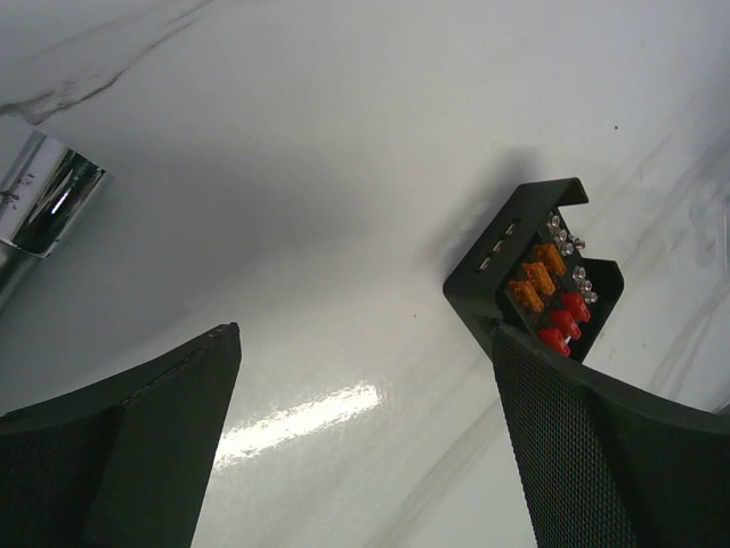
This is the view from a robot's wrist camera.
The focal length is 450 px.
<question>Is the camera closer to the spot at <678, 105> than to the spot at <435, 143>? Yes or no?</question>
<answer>No</answer>
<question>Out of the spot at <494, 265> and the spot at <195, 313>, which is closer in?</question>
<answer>The spot at <195, 313></answer>
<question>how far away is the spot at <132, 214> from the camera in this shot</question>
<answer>14.7 cm</answer>
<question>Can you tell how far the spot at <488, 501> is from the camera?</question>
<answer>26.1 cm</answer>
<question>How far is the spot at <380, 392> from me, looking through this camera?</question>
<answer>21.0 cm</answer>
